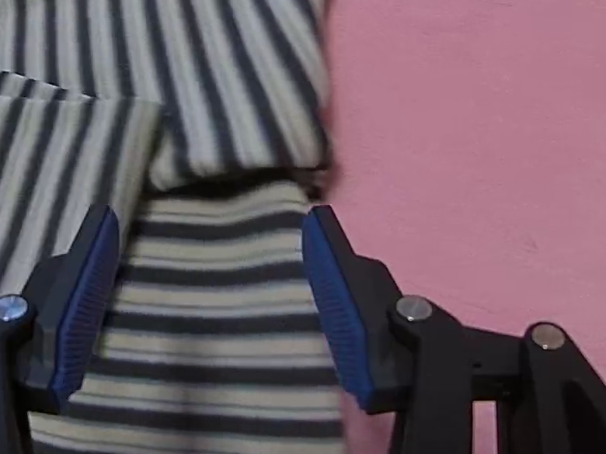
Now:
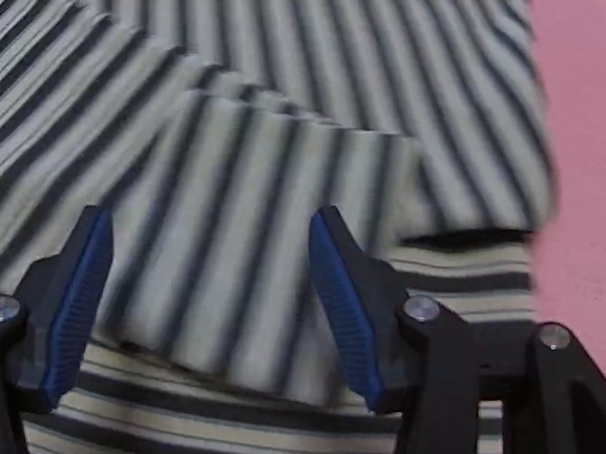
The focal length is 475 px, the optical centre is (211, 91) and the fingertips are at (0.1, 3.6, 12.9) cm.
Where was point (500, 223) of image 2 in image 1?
[251, 163]
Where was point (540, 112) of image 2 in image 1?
[312, 45]
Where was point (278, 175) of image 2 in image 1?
[39, 150]
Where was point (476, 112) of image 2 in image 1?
[241, 59]
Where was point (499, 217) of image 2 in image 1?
[249, 157]
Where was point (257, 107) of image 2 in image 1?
[31, 98]
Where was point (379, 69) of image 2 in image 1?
[147, 41]
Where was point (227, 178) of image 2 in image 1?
[2, 160]
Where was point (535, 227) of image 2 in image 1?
[297, 162]
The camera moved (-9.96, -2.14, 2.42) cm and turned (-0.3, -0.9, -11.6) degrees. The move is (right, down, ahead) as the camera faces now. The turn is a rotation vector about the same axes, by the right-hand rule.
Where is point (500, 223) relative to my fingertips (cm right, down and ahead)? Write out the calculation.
Same point in image 1: (251, 163)
Lens distortion: too large to triangulate
Depth ≈ 15.3 cm
Right of the camera ≈ 11.2 cm
Down from the camera ≈ 5.1 cm
From the fingertips = (right, down, depth) - fingertips = (11.2, 5.1, 15.3) - (0.1, 3.6, 12.9) = (11.1, 1.5, 2.4) cm
If I closed now, would that point be between the fingertips? no
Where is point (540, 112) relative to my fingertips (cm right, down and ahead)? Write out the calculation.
Same point in image 1: (312, 45)
Lens distortion: too large to triangulate
Depth ≈ 17.5 cm
Right of the camera ≈ 14.7 cm
Down from the camera ≈ 0.9 cm
From the fingertips = (right, down, depth) - fingertips = (14.7, 0.9, 17.5) - (0.1, 3.6, 12.9) = (14.6, -2.7, 4.6) cm
If I closed now, would that point be between the fingertips? no
